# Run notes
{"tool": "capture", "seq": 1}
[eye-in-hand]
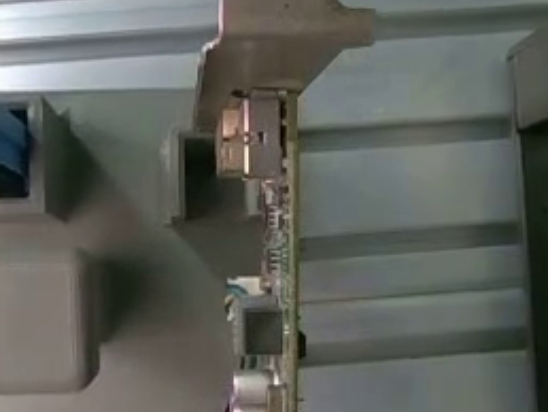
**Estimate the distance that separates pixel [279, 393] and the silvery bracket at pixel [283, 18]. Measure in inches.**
2.7

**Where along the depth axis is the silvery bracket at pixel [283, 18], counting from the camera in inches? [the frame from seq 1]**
5.2

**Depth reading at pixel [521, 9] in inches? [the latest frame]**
12.9

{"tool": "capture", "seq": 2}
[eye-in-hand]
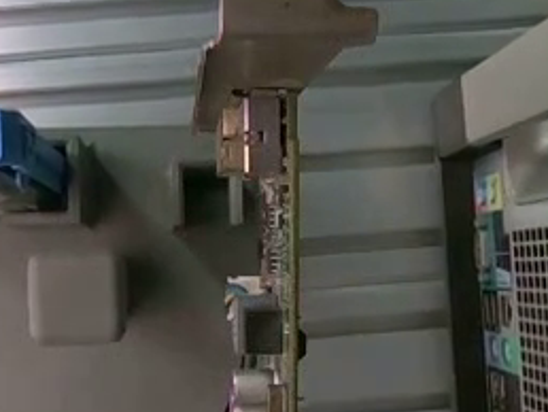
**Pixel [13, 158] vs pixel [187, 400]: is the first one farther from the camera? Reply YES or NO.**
NO.

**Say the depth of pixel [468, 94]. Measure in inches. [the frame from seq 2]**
14.0

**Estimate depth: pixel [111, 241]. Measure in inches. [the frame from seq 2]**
15.4

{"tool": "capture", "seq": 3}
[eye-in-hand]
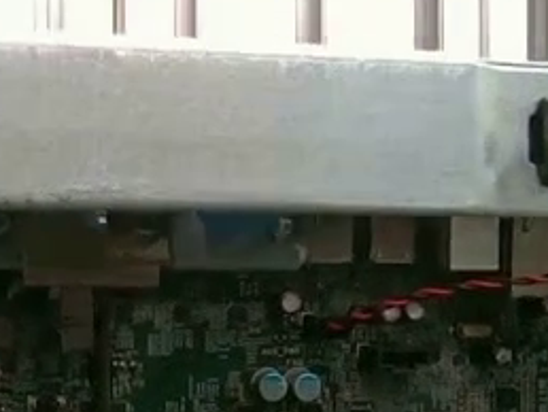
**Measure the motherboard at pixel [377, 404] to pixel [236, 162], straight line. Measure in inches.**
6.9

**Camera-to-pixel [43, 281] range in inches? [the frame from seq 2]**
9.8

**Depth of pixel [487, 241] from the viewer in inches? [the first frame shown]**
12.6

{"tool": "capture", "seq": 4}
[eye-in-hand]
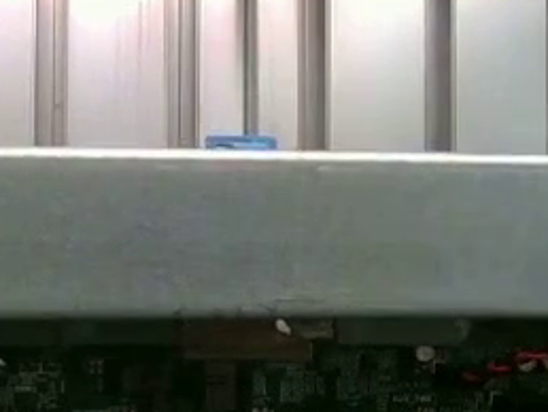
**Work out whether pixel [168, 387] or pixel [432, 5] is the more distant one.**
pixel [432, 5]

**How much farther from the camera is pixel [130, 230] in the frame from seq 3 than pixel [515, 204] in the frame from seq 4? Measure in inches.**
1.2

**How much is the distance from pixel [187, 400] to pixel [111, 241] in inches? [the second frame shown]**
3.3

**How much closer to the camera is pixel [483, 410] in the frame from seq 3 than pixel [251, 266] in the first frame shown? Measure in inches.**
2.2

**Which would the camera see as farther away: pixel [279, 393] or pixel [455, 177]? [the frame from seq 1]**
pixel [455, 177]

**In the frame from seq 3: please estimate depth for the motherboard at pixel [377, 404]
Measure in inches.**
9.5

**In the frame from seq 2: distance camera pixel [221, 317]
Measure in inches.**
15.5

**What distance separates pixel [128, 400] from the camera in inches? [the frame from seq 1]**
11.7

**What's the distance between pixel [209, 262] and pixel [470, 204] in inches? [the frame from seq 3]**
1.8

